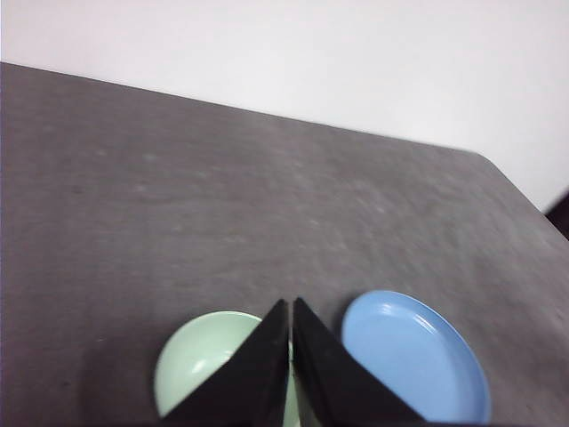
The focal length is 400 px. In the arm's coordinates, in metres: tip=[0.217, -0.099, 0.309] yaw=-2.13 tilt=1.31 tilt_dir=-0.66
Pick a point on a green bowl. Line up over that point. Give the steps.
Green bowl: pixel (208, 340)
Going straight down, the gripper lands: below the image
Gap right in the image ≈ 0.007 m
Gap up in the image ≈ 0.162 m
Image right, in the arm's axes = (cos(yaw), sin(yaw)) = (cos(-2.13), sin(-2.13)) = (-0.531, -0.848)
Image up, in the arm's axes = (-sin(yaw), cos(yaw)) = (0.848, -0.531)
Move = gap right × image right + gap up × image up = 0.007 × (-0.531, -0.848) + 0.162 × (0.848, -0.531) = (0.134, -0.092) m
Goal = tip + move = (0.217, -0.099) + (0.134, -0.092) = (0.351, -0.191) m
Distance to move = √(0.134² + (-0.092)²) = 0.163 m
Lined up before the move (within 0.02 m)? 0.163 ≥ 0.02, so no
